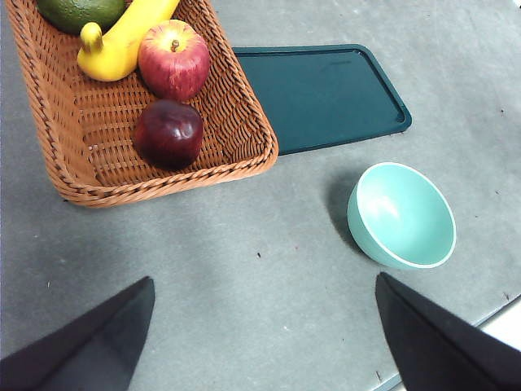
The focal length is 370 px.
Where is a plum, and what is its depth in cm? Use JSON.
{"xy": [168, 133], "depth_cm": 32.2}
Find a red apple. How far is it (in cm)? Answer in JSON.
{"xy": [173, 59], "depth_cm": 35.0}
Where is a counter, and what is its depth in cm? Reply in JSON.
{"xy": [244, 309], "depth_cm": 33.8}
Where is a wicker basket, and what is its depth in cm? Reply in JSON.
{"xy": [244, 129], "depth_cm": 37.8}
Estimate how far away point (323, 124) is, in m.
0.480
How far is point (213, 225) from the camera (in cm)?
36.6
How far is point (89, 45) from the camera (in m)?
0.301
